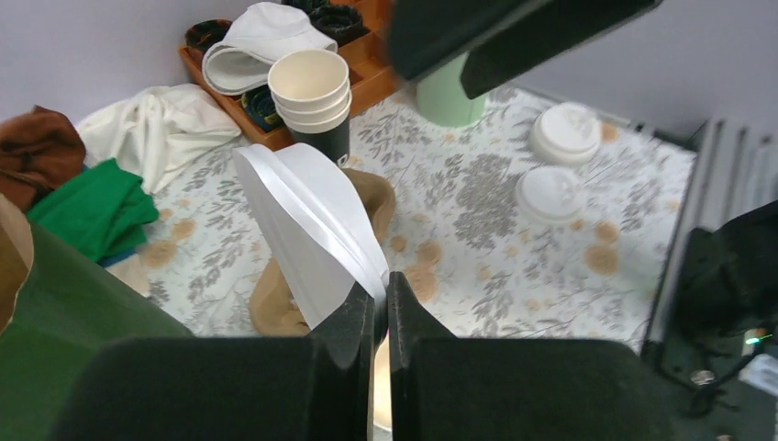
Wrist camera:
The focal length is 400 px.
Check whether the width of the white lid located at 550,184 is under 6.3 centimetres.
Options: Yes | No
No
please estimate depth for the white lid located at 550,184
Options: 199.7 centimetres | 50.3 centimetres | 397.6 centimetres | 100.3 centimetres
50.3 centimetres
